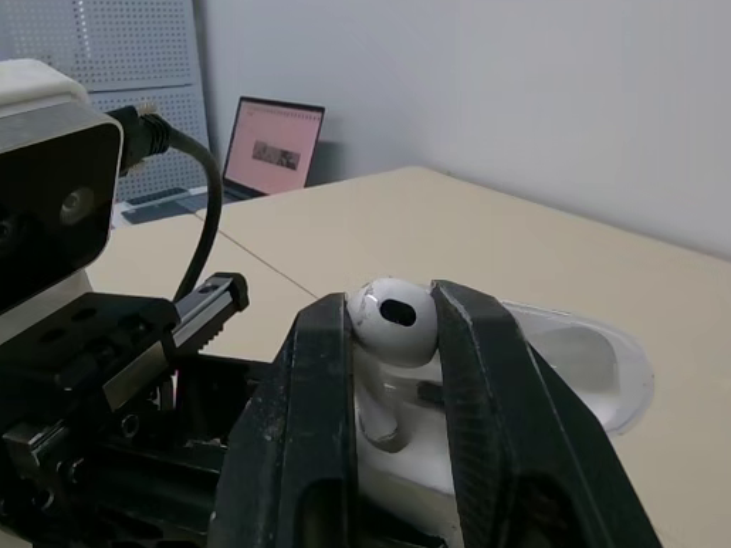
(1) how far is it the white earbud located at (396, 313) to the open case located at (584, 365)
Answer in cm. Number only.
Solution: 3.6
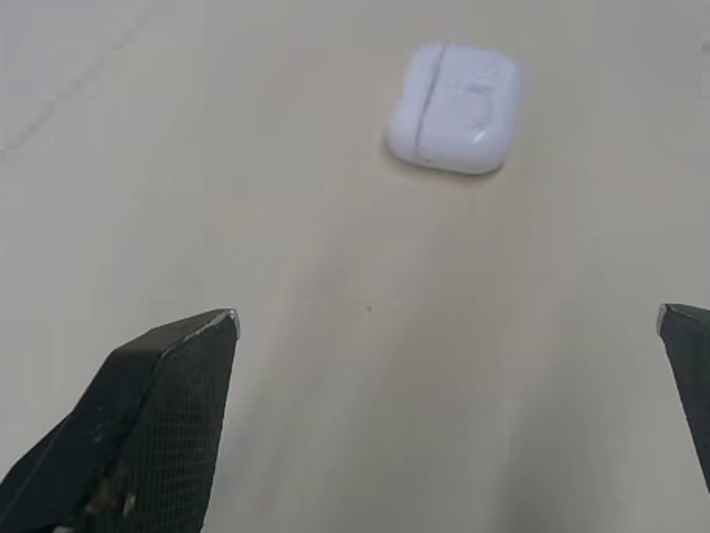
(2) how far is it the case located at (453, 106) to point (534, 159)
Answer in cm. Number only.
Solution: 3.5
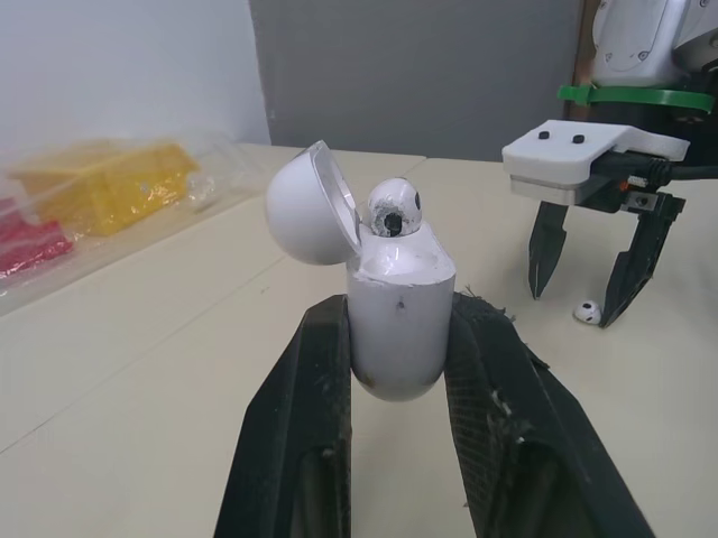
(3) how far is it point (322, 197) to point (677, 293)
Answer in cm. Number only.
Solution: 31.8
